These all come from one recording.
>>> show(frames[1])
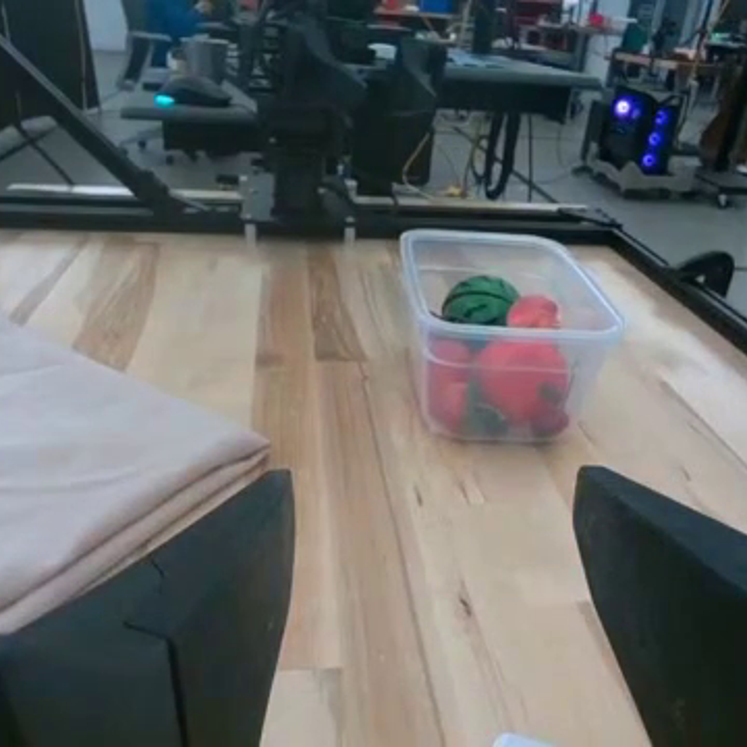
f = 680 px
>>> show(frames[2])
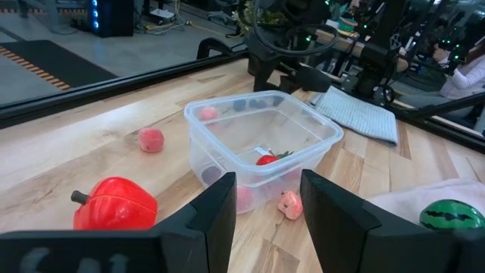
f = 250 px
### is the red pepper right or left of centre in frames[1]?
right

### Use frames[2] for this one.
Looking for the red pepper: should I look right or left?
left

